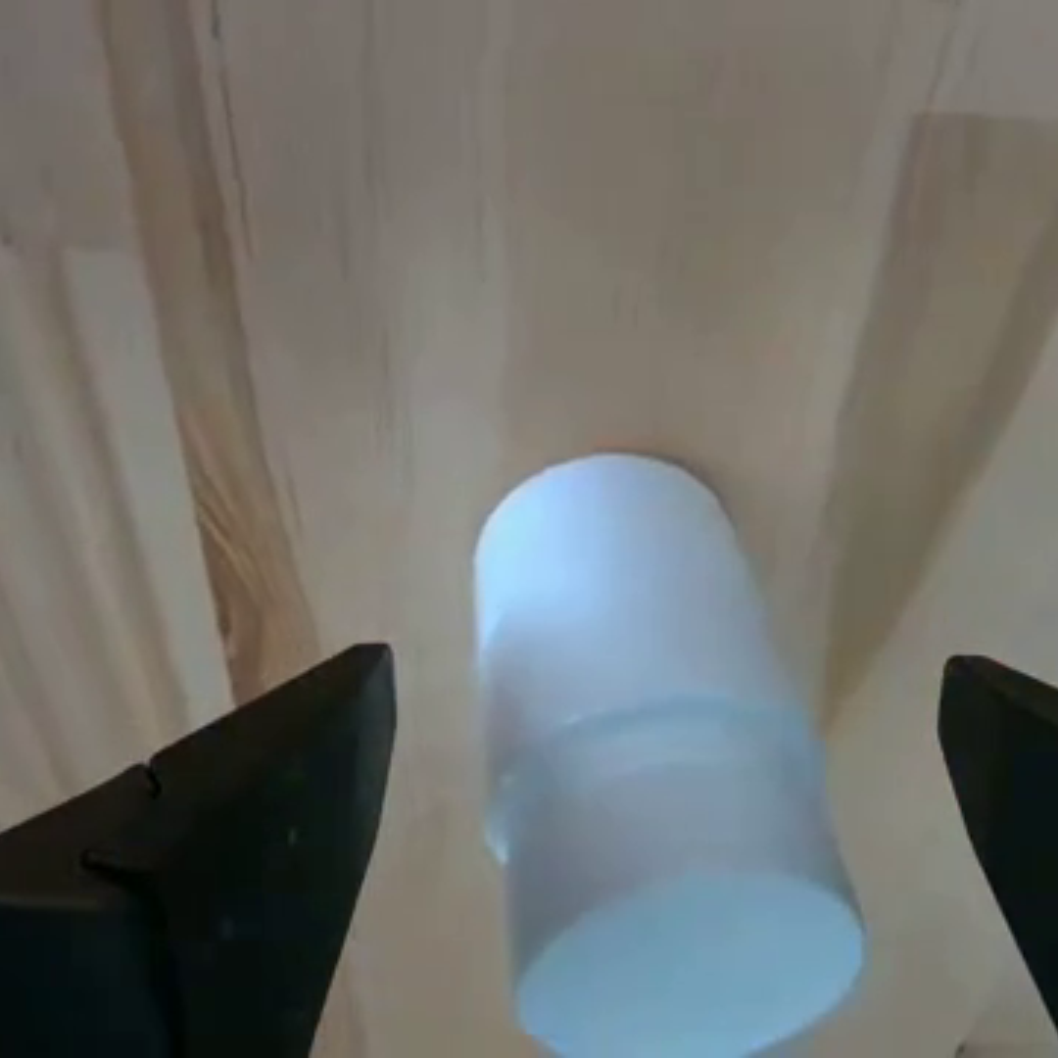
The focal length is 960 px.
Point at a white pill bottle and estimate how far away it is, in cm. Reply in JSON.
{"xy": [650, 733], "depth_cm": 10.4}
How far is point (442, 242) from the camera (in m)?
0.12
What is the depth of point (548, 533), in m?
0.13
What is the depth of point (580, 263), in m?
0.13
